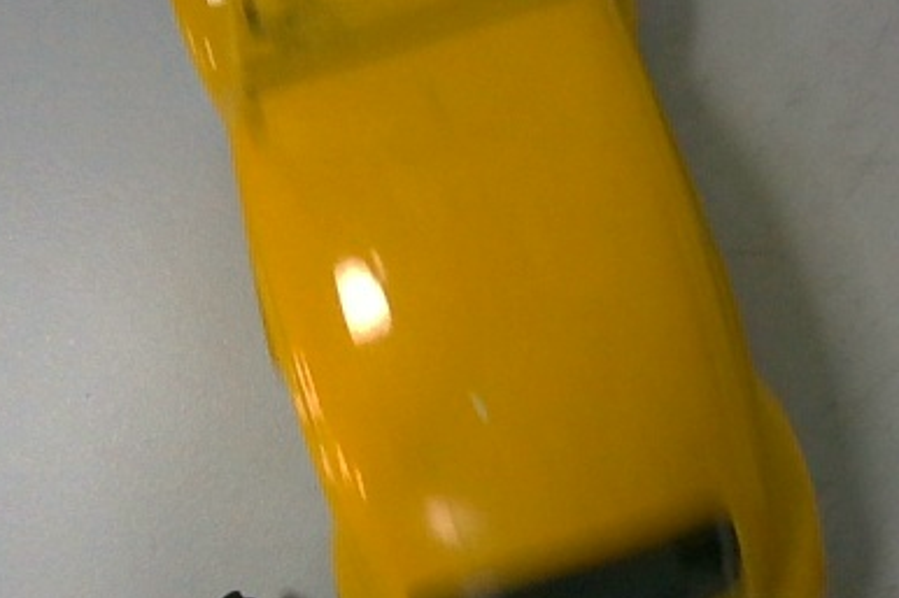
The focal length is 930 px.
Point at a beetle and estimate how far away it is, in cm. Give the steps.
Pixel: (506, 343)
Opposite edges: (276, 362), (714, 240)
Size in the image = √((714 − 276)² + (362 − 240)²) = 455 px
Real size ≈ 3.9 cm
Depth = focal length × real size / size in the image = 930 × 3.9 / 455 = 8.0 cm
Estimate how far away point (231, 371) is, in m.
0.105
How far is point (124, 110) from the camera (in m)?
0.108
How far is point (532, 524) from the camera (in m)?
0.074
